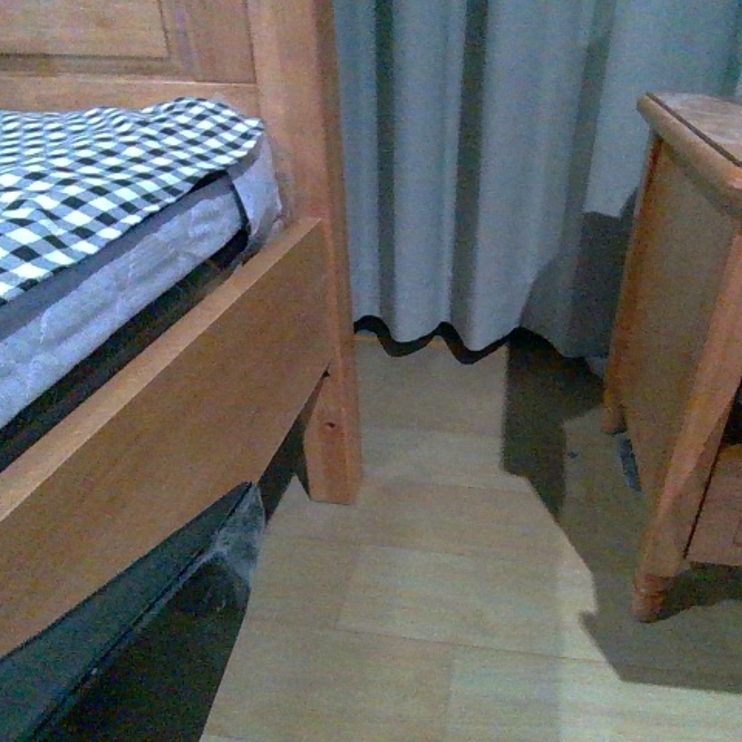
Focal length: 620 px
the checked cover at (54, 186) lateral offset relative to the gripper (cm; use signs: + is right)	-22.7
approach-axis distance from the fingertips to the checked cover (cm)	26.9
